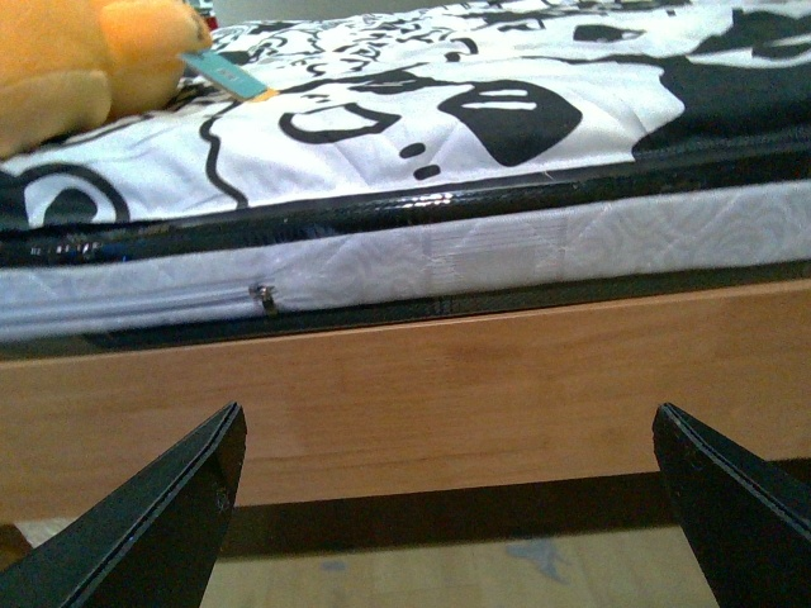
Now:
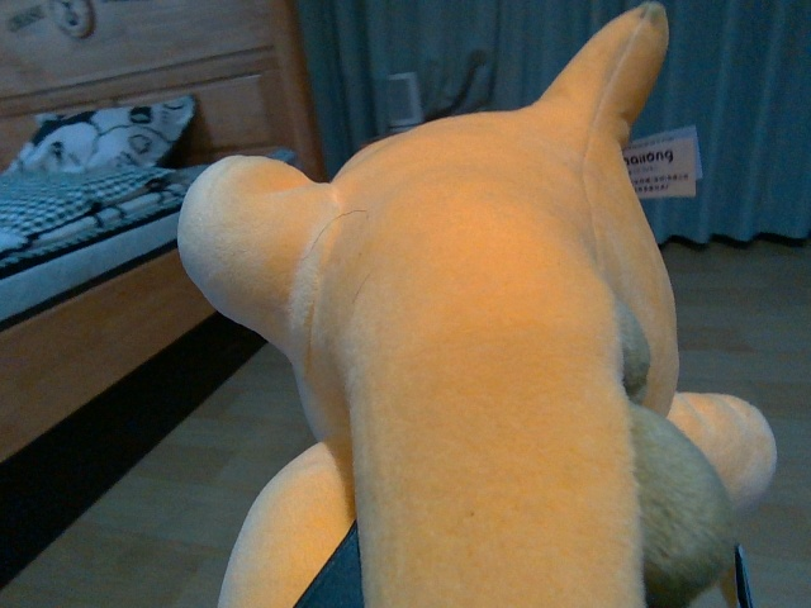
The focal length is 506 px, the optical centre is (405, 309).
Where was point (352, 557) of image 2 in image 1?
on the gripper
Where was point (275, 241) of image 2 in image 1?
out of view
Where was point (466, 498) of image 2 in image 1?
moved
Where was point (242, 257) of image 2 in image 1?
out of view
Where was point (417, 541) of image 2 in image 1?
moved
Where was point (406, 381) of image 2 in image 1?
moved
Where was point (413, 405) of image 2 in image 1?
moved
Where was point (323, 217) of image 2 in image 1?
out of view
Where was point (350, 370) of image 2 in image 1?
moved
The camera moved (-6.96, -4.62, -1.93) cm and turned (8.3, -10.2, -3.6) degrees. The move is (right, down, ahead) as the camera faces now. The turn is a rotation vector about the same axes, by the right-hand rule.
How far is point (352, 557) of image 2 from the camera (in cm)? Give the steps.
In image 1: it moves with the camera, so can't triangulate
Depth by eye ≈ 6.2 cm
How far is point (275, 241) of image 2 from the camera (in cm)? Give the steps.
In image 1: out of view, so can't triangulate
Depth by eye ≈ 11.0 cm
